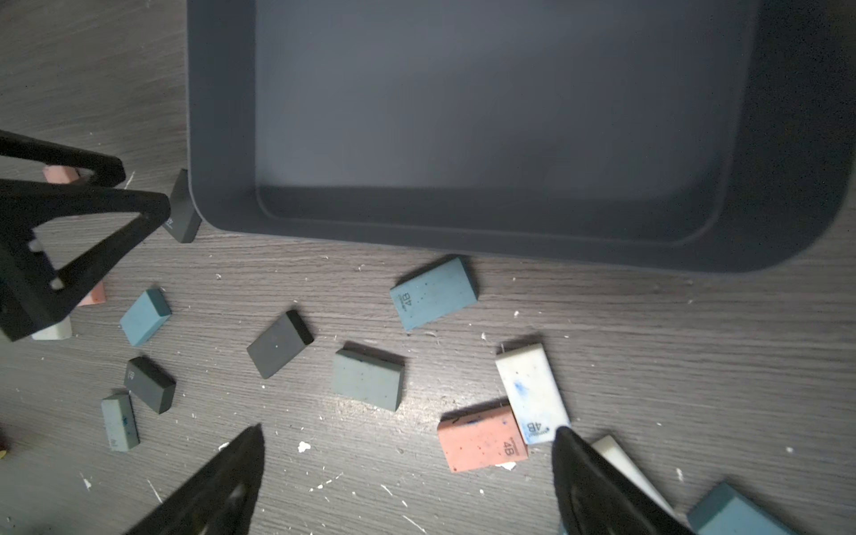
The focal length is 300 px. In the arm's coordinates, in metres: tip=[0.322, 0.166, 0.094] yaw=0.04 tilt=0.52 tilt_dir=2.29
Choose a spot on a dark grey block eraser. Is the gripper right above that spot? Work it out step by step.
Dark grey block eraser: pixel (150, 383)
Where the gripper would land: (464, 354)
Offset right in the image ≈ -0.255 m
Offset up in the image ≈ -0.049 m
Image right, in the arm's axes = (cos(yaw), sin(yaw)) = (cos(0.04), sin(0.04)) = (0.999, 0.040)
Image up, in the arm's axes = (-sin(yaw), cos(yaw)) = (-0.040, 0.999)
Move = offset right × image right + offset up × image up = -0.255 × (0.999, 0.040) + (-0.049) × (-0.040, 0.999) = (-0.253, -0.059) m
New position = tip + move = (0.322, 0.166) + (-0.253, -0.059) = (0.069, 0.107) m
Length of the move = √((-0.253)² + (-0.059)²) = 0.260 m
Lined up (within 0.02 m)? 0.260 ≥ 0.02, so no
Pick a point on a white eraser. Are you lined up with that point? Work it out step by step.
White eraser: pixel (611, 444)
Where the gripper would land: (464, 354)
Offset right in the image ≈ 0.075 m
Offset up in the image ≈ -0.034 m
Image right, in the arm's axes = (cos(yaw), sin(yaw)) = (cos(0.04), sin(0.04)) = (0.999, 0.040)
Image up, in the arm's axes = (-sin(yaw), cos(yaw)) = (-0.040, 0.999)
Move = offset right × image right + offset up × image up = 0.075 × (0.999, 0.040) + (-0.034) × (-0.040, 0.999) = (0.076, -0.031) m
New position = tip + move = (0.322, 0.166) + (0.076, -0.031) = (0.398, 0.135) m
Length of the move = √(0.076² + (-0.031)²) = 0.082 m
Lined up (within 0.02 m)? 0.082 ≥ 0.02, so no
